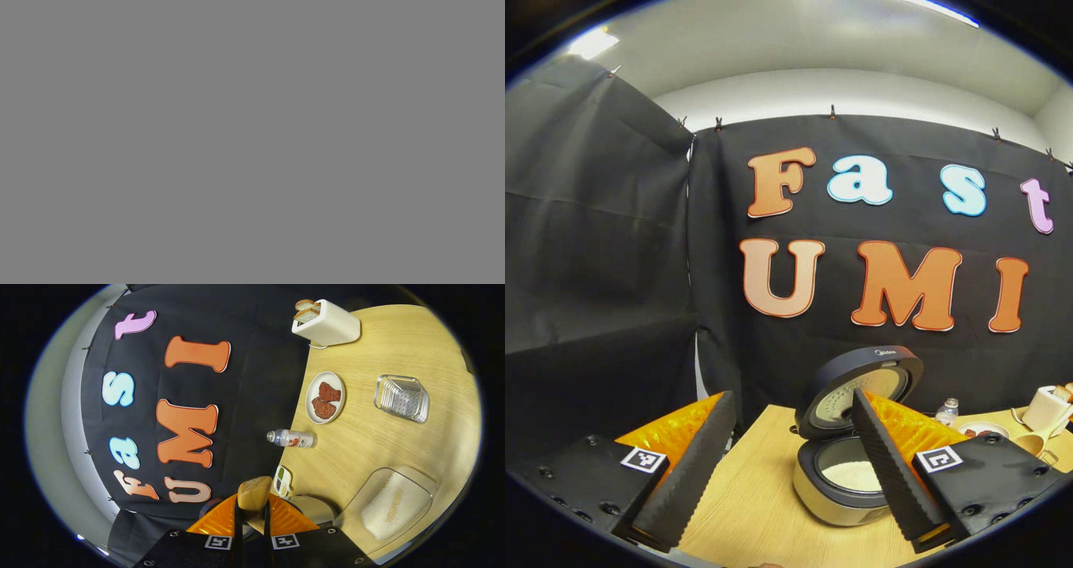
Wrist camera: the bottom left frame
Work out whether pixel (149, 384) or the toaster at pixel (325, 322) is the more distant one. Pixel (149, 384).
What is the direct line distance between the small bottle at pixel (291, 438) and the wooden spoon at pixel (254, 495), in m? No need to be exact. 0.43 metres.
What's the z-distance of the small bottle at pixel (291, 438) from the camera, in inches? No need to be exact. 20 inches.
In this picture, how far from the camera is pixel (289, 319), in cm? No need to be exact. 59 centimetres.
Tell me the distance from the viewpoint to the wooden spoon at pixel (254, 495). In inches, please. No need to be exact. 4 inches.
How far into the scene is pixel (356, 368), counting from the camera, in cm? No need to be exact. 38 centimetres.
